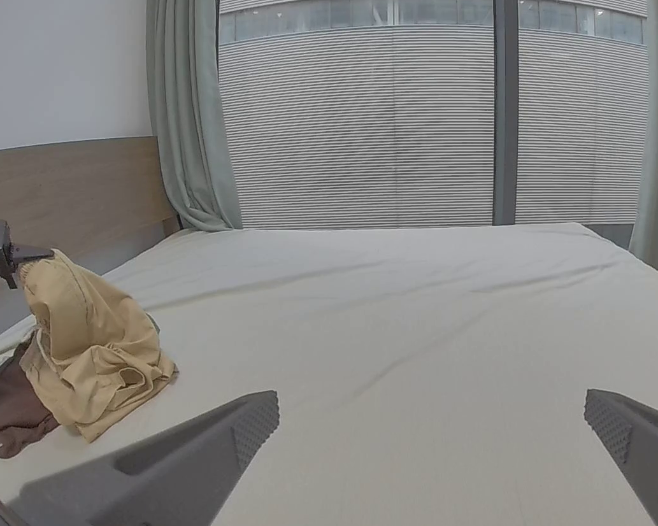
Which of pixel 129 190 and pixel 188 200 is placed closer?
pixel 129 190

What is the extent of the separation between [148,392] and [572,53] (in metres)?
1.858

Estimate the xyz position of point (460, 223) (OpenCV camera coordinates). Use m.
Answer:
(0.639, -0.190, 1.525)

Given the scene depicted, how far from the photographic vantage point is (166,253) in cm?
135.9

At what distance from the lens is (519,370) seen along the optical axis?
19.36 inches

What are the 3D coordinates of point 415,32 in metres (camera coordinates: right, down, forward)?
(0.340, -1.053, 1.259)

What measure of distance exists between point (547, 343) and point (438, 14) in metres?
1.472

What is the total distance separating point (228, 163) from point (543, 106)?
4.915ft

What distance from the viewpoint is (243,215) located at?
1.746 meters

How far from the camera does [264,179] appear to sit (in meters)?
1.660

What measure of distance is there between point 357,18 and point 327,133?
566 millimetres

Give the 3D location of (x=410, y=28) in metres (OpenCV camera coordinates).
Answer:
(0.315, -1.073, 1.257)

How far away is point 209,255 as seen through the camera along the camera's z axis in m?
1.296

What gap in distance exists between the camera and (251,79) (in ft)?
4.919

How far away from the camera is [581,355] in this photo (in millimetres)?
478

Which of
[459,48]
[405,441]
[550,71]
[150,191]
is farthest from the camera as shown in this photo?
[150,191]

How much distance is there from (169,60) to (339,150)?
0.915 m

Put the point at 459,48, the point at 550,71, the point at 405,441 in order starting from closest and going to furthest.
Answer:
the point at 405,441 < the point at 550,71 < the point at 459,48

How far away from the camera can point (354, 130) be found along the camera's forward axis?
1.485 m

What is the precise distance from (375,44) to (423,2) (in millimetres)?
304

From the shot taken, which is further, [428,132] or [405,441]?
[428,132]

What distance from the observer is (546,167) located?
121.8 centimetres

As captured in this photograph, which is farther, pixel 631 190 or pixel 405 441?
pixel 631 190
